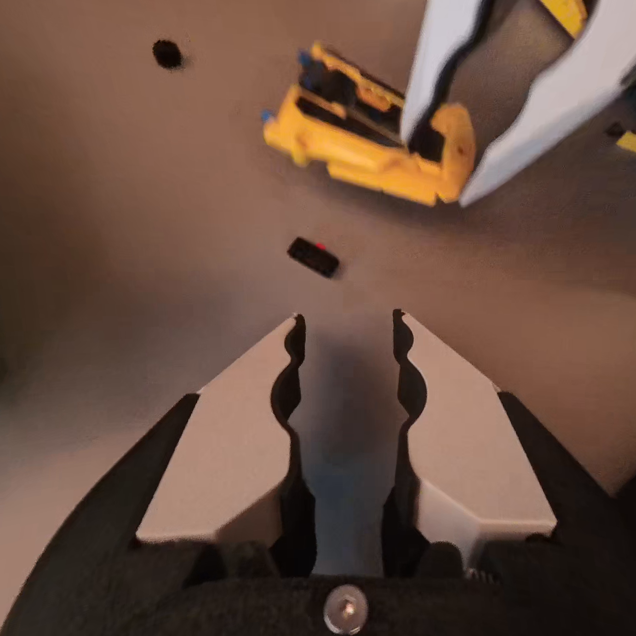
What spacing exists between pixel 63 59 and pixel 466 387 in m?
0.257

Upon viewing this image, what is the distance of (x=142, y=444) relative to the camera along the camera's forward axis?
0.266ft

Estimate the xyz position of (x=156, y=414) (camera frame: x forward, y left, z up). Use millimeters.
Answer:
(149, 62, -39)

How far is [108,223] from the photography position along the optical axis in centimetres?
18.2

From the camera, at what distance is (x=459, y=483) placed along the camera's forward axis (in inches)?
2.59

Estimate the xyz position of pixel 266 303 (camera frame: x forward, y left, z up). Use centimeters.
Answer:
(17.1, 2.1, 0.5)

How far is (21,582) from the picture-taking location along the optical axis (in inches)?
4.90

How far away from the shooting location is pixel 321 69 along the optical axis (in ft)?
0.566

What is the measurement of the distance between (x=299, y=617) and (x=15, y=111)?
24.9 centimetres

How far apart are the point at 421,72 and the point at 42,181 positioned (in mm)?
172

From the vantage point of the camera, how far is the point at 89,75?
21.6cm

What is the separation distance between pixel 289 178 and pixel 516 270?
12.6cm

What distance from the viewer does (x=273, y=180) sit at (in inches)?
7.80

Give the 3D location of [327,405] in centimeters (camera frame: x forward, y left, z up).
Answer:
(15.3, -0.5, -3.8)

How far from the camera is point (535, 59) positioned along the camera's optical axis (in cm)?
25.5

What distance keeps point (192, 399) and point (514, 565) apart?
0.249ft

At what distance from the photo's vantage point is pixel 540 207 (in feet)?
0.670
